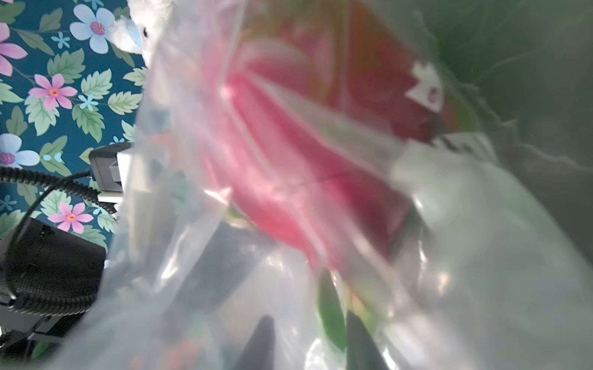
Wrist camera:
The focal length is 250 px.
Operator: Estimate how far from the lens the spot at column 15, row 144 is. No need to be exact.
Robot: 20 inches
Operator: Would the spot at column 547, row 147 be more than 5.1 inches from the camera in this shot? (yes/no)
Robot: No
Operator: Tell me if the spot at column 54, row 161 is farther away than the spot at column 64, row 289. (yes/no)
Robot: Yes
Operator: I'd like the distance from the camera to the spot at column 97, row 167. No need to be exact.
Robot: 7 inches
Operator: Let me check the distance from the spot at column 547, row 147 to the spot at column 97, row 167. No need to be exact.
Robot: 9 inches
Operator: How far does the camera sit from the spot at column 523, row 95? No need to be exact.
Robot: 3 inches
Operator: What's the camera depth reading for the spot at column 60, row 261? No need to be exact.
Robot: 8 inches
